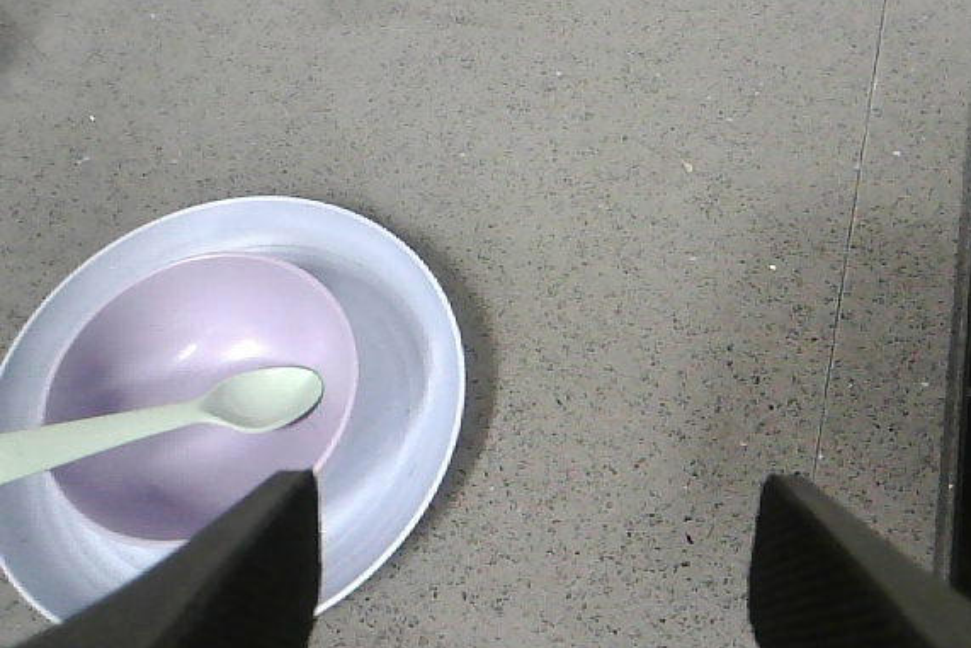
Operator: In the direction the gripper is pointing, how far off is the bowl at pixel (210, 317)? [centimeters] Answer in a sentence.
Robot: Only counting the approach direction, the bowl at pixel (210, 317) is forward of the fingertip plane by 28.4 cm.
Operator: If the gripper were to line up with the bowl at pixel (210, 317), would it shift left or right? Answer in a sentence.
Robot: Horizontally, the bowl at pixel (210, 317) is offset from the gripper to the left.
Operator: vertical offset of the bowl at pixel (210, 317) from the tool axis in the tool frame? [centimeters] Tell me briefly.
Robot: Go 7.5 cm down.
